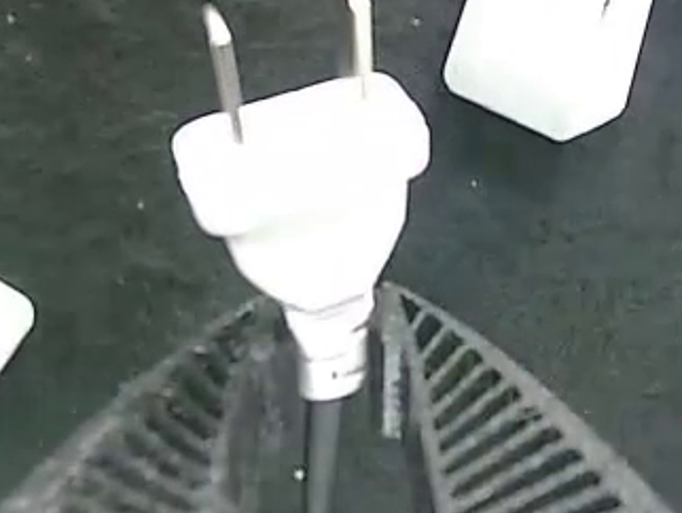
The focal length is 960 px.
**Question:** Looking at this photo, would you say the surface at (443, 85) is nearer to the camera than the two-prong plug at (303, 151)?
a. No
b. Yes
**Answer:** a

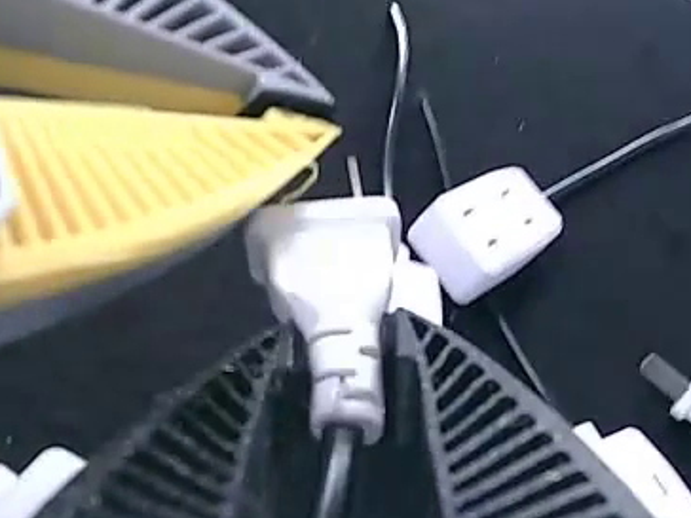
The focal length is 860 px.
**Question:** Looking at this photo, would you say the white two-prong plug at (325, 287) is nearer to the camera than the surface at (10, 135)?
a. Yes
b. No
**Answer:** b

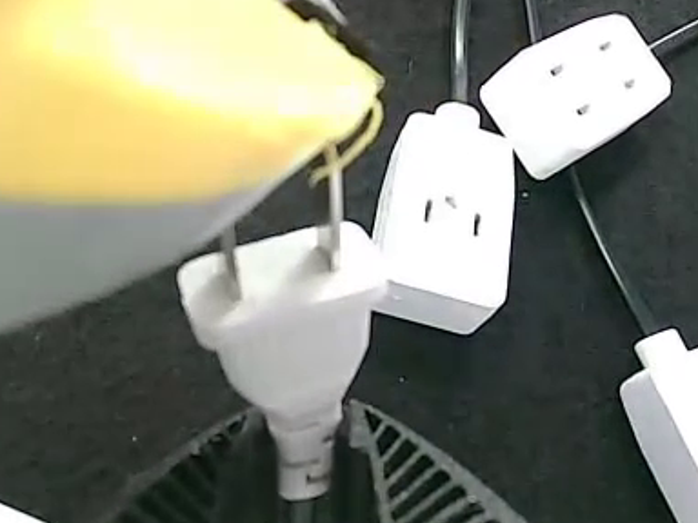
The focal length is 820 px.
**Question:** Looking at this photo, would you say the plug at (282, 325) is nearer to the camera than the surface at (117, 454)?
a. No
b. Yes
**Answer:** b

